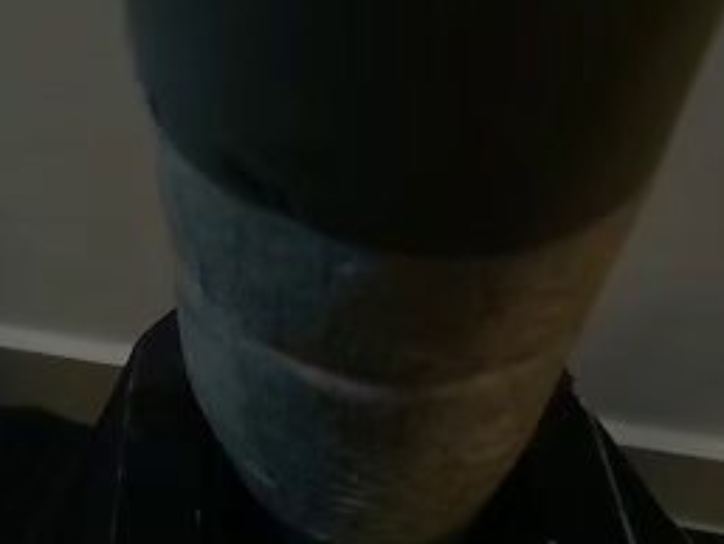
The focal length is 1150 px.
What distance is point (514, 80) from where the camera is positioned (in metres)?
0.057

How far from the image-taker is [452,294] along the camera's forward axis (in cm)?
5.8

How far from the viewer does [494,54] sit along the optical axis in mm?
57

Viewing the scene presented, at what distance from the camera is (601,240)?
6.1cm

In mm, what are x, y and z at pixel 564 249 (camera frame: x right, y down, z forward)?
(10, -1, 61)

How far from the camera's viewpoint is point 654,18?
0.057 meters

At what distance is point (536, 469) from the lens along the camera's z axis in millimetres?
73

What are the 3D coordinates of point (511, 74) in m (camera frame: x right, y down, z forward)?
(0.007, -0.010, 0.057)

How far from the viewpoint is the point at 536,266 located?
6.0 cm

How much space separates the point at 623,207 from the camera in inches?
2.45

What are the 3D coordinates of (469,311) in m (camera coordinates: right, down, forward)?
(0.005, 0.002, 0.059)

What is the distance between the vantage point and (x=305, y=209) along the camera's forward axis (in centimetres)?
5.8
